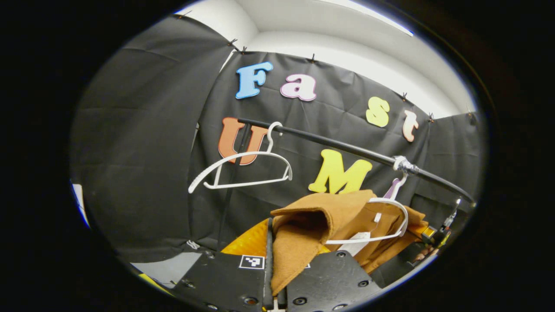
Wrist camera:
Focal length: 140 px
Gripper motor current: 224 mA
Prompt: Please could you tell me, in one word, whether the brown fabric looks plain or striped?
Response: Plain

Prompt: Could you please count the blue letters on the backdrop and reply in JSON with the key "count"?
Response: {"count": 1}

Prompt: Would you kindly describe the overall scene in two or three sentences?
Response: A wide, circular fisheye view shows a dark rail with white hangers on it, one of them empty and another near a brown piece of fabric. Behind the rail, large colourful letters are fixed to black sheeting, with a pale wall or ceiling above. Dark gripper parts and a black-and-white marker appear at the bottom.

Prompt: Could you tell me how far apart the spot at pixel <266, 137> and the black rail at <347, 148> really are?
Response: approximately 61.6 cm

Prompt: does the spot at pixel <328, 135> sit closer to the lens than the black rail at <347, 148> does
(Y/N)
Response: N

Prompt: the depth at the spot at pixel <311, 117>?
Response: approximately 77.2 cm

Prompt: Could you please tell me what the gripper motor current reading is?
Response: It is 224 mA.

